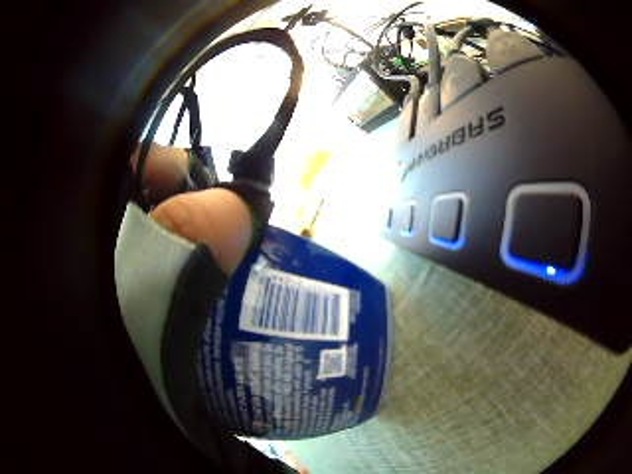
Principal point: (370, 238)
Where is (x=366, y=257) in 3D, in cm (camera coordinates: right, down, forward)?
(-0.3, 1.1, 9.9)

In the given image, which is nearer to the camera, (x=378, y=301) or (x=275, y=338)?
(x=275, y=338)

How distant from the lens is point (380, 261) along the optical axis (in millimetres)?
85

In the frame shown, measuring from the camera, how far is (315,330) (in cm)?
3.6

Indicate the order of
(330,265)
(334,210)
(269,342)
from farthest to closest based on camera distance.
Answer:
(334,210)
(330,265)
(269,342)

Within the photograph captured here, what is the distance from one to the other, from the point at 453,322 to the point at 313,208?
0.331m

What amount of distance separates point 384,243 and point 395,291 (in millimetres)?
31

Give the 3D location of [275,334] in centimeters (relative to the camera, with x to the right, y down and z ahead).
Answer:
(-2.1, 2.1, 2.8)

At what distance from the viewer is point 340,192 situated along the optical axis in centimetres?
24.3

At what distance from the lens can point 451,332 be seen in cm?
3.7

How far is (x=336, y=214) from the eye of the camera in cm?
21.2

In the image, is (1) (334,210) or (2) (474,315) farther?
(1) (334,210)

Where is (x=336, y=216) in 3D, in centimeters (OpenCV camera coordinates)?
(-4.4, -3.0, 20.9)

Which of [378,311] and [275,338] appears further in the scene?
[378,311]

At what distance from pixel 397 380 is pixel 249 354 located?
4.8 cm

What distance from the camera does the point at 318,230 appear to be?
0.243 m

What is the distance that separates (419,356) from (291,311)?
4.1 cm

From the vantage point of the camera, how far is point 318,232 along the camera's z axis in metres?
0.239

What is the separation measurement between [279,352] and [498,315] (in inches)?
2.05

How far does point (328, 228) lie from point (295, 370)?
0.194 metres

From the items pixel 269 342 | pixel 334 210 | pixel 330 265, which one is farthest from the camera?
pixel 334 210

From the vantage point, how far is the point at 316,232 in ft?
0.809

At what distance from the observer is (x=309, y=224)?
11.11 inches
